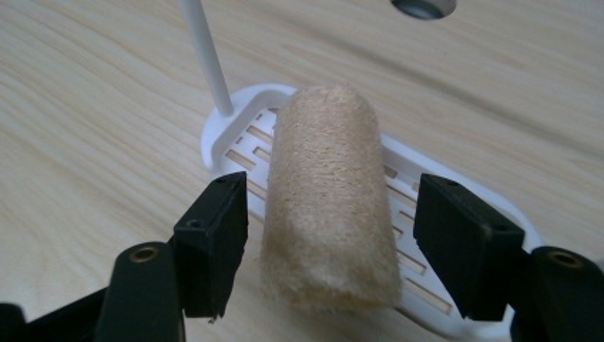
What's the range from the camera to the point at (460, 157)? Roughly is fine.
17 cm
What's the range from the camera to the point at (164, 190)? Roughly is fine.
16 cm
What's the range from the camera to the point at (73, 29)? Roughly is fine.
21 cm
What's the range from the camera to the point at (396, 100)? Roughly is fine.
19 cm
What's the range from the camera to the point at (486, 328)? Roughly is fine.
11 cm
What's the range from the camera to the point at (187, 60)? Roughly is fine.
20 cm
